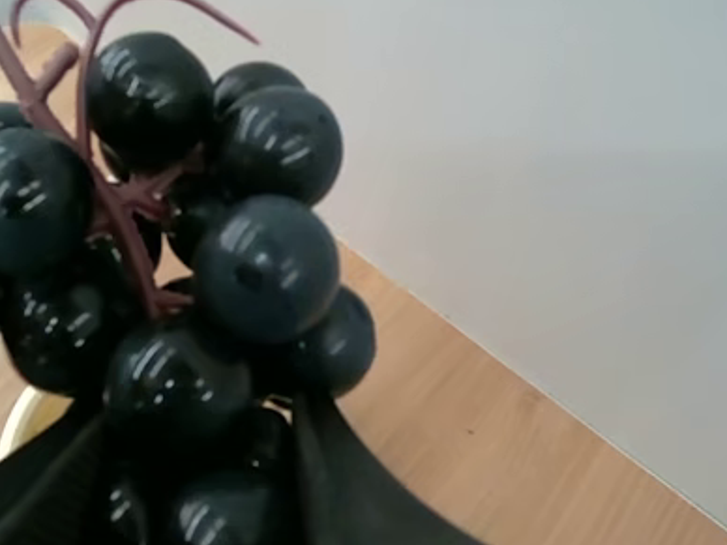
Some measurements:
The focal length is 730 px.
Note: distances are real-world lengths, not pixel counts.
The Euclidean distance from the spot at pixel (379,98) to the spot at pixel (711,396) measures 230 mm.
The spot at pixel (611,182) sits 333 mm from the camera.
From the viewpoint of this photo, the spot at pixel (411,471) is 453 mm away.
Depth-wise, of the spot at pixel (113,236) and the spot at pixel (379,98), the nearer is the spot at pixel (113,236).
